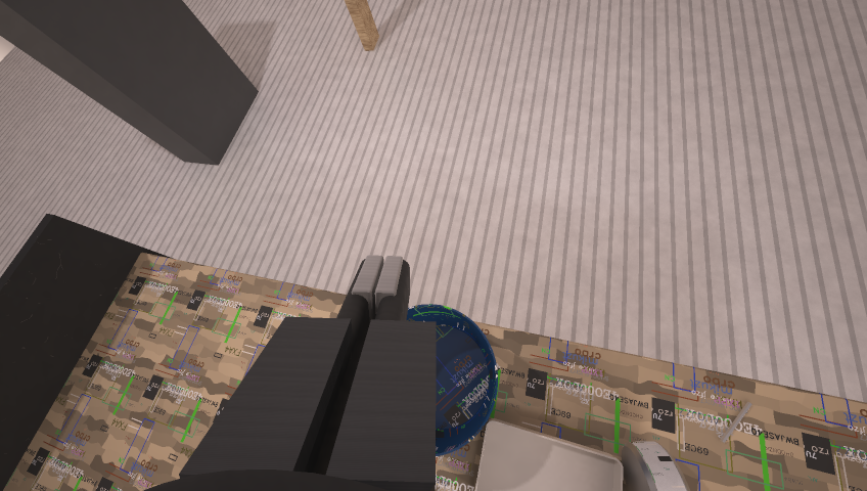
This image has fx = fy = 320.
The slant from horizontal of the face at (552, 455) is 0 deg.
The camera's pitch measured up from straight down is 25 deg.
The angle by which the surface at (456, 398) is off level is 0 deg.
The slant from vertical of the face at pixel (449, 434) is 11 deg.
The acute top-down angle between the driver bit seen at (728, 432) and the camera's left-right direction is 44 deg.
